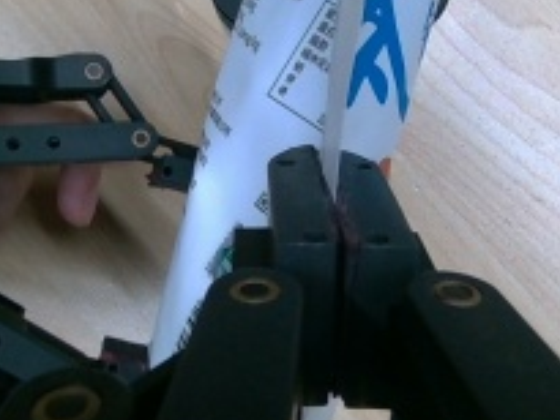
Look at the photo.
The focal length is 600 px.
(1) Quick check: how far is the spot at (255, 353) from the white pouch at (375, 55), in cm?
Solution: 7.9 cm
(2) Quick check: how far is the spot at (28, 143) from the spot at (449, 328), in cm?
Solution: 12.9 cm
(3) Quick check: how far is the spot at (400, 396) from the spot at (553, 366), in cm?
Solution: 2.3 cm
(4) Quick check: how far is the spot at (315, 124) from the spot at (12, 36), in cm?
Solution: 18.6 cm
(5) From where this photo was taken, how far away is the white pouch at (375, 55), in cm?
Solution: 12.2 cm
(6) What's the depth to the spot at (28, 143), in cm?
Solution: 15.8 cm
